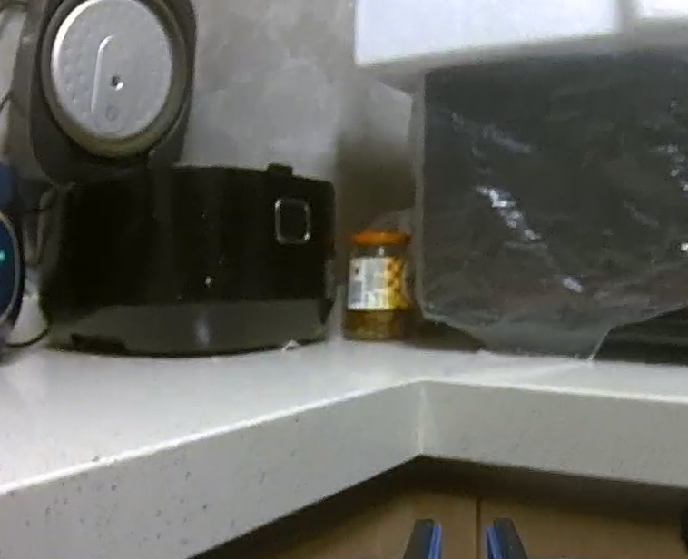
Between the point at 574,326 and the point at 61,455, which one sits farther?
the point at 574,326

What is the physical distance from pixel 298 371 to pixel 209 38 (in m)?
0.696

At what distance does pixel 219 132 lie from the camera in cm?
98.8

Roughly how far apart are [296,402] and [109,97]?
62.3 cm

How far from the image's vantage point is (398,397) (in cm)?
42.5

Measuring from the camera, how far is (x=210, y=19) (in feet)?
3.315

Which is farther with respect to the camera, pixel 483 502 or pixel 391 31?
pixel 391 31

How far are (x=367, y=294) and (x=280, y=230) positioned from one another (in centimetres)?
14.1

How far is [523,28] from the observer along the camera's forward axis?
546 mm

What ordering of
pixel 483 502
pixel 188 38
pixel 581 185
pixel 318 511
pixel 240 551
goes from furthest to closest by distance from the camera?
pixel 188 38 > pixel 581 185 > pixel 483 502 > pixel 318 511 > pixel 240 551

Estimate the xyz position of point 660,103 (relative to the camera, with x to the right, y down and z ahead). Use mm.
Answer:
(244, -146, 491)

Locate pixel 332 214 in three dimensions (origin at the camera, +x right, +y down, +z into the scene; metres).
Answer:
(-0.013, -0.069, 0.731)

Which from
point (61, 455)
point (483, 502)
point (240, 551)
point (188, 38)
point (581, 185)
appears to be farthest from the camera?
point (188, 38)

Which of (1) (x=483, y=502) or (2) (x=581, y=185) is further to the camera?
(2) (x=581, y=185)

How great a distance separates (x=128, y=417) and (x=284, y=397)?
0.089 meters

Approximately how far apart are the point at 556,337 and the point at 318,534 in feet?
0.983

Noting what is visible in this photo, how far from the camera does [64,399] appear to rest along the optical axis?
0.402m

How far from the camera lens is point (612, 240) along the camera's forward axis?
1.738 ft

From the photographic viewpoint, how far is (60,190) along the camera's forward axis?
2.287 ft

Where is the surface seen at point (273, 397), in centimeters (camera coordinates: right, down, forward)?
(-4.0, 6.4, 37.7)

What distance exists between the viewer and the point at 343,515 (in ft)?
1.274

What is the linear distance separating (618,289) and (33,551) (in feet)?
1.554

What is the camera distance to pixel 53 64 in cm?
74.8
